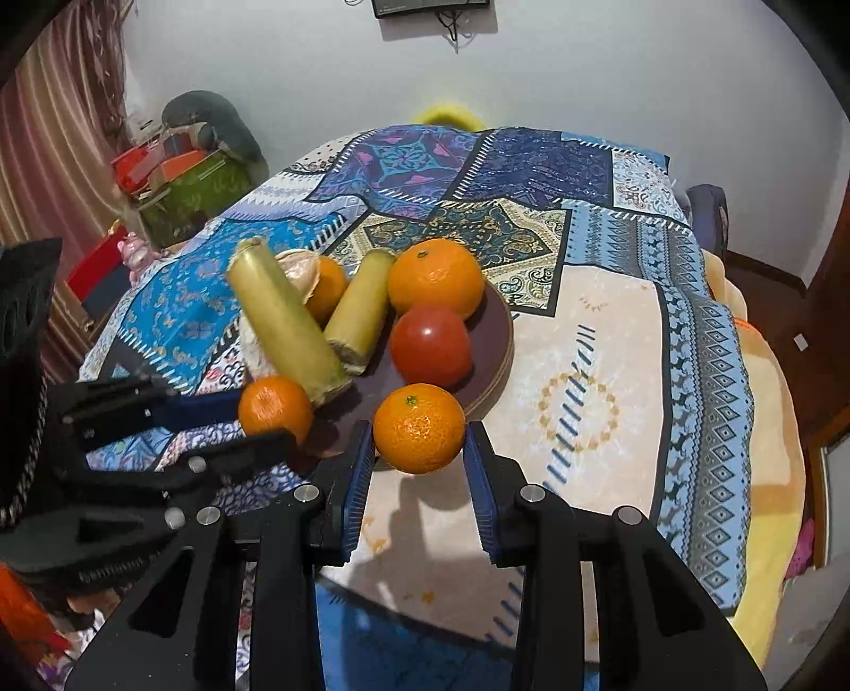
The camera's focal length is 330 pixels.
how wide would u say the orange @ (420,423) is
Use centimetres. Reply in plain English.
Somewhere near 3.2 centimeters.
Which has the larger distance to the camera, the brown plate or the red tomato? Reply in plain English.
The brown plate, I'd say.
Please tell me the depth of the patchwork cloth @ (627,399) as seen from the camera. Use centimetres. Reply in plain English.
About 17.8 centimeters from the camera.
